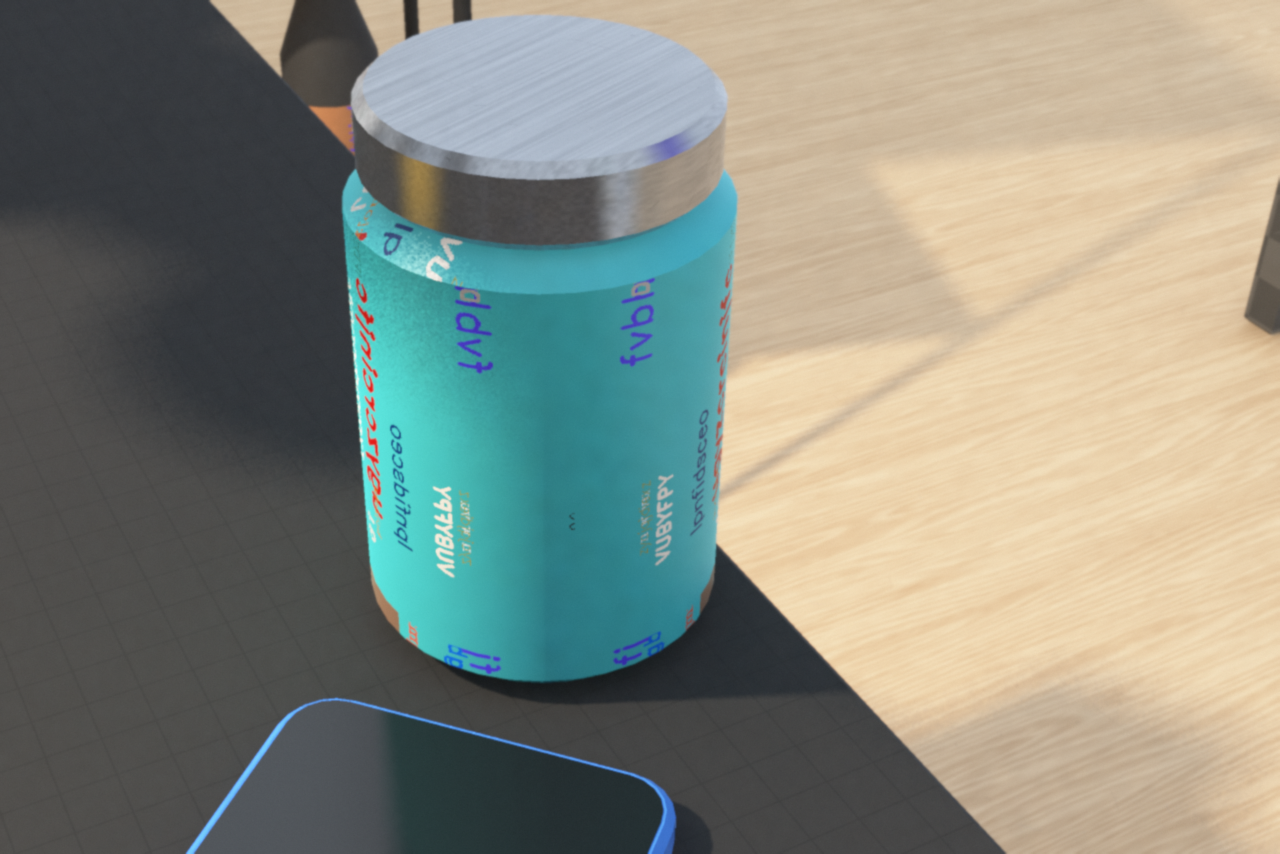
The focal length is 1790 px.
What's the distance to the jar seen at 540,339 from the camera position in m? A rough figure will do. 0.28
How far does point 938,468 sit from the jar seen at 540,339 in m? A rough figure will do. 1.23
How far into the scene is point 938,468, counting from the camera in m? A rough figure will do. 1.48
What's the distance to point 607,107 from the camera position in m? A rough figure will do. 0.28
Which of the two, point 1191,110 or point 510,505, is further from the camera? point 1191,110
does point 475,447 exceed 0.1 metres in distance from the camera
Answer yes or no. Yes
